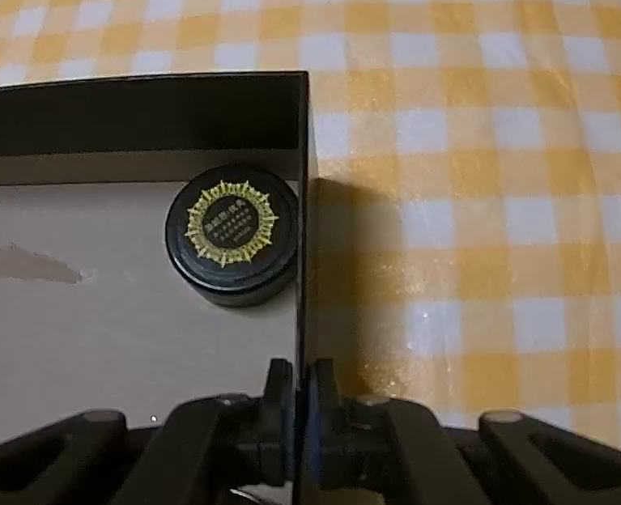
1. Distance between the yellow-and-white checked cloth @ <535, 2> and the shallow black box @ <66, 103> please
Report lengths in m. Tell me briefly.
Best guess: 0.197 m.
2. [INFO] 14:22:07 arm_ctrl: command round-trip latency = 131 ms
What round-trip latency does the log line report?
The log reports a round-trip latency of 131 ms.
3. distance from the spot at <405, 207> to the round black jar @ <232, 241>, in m? Answer in a sentence.
That's roughly 0.066 m.
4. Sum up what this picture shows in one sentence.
A gripper's two dark jaws are at the wall of an open black box holding a round black container with a gold emblem, on a yellow-and-white checked cloth.
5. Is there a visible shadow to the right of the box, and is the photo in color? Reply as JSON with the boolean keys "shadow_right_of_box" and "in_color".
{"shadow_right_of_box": true, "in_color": true}
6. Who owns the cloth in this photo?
Can't tell from the photo.
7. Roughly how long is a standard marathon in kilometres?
About 42 km
8. The shallow black box @ <66, 103> or the yellow-and-white checked cloth @ <535, 2>, farther from camera? Answer in a sentence.
It would be the yellow-and-white checked cloth.
